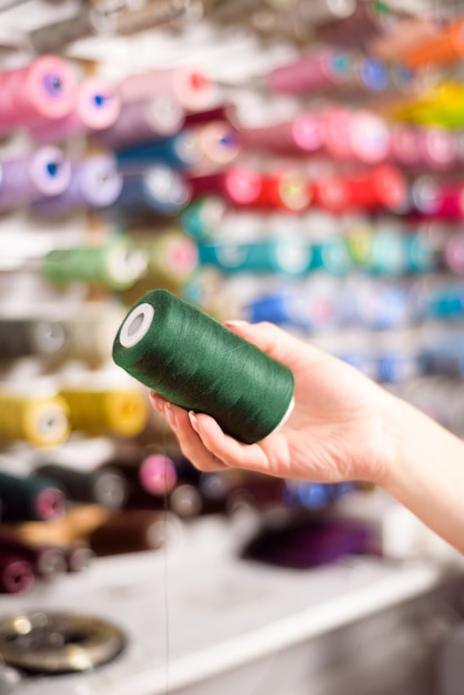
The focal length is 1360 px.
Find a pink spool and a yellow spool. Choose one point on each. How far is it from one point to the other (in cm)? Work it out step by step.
Pink spool: pixel (171, 84), depth ≈ 135.0 cm
Yellow spool: pixel (108, 411), depth ≈ 128.3 cm
Offset across the image ≈ 32.5 cm
Depth offset = 135.0 - 128.3 = 6.7 cm
Total distance = sqrt(offset across the image^2 + depth offset^2) = sqrt(32.5^2 + 6.7^2) = 33.2 cm
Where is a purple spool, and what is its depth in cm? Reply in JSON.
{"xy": [86, 188], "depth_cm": 128.0}
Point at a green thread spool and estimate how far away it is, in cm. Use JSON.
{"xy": [202, 365], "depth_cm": 89.4}
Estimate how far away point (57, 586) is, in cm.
119.6
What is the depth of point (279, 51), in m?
1.61
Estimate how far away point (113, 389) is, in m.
1.29
